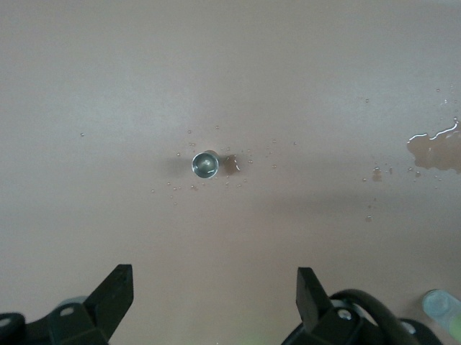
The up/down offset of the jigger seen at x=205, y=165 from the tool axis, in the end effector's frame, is 0.049 meters up.
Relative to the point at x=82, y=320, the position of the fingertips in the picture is higher.
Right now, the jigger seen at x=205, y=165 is 0.367 meters from the gripper tips.
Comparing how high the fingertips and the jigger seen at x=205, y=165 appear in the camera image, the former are lower.
